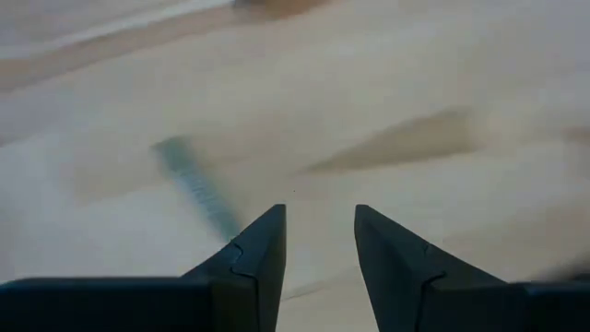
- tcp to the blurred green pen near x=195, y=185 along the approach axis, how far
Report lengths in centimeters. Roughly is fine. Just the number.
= 7
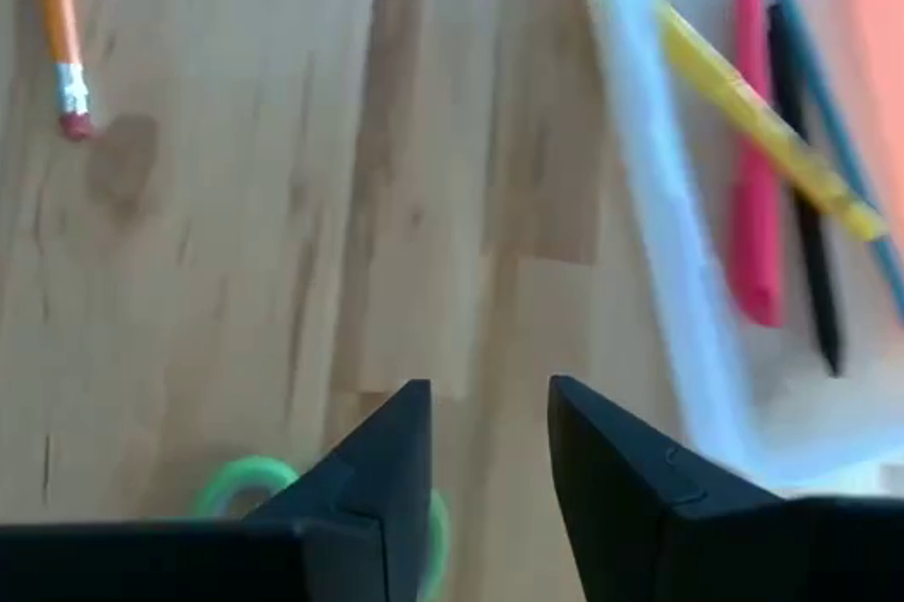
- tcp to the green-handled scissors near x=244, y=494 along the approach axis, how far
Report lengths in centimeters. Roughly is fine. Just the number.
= 3
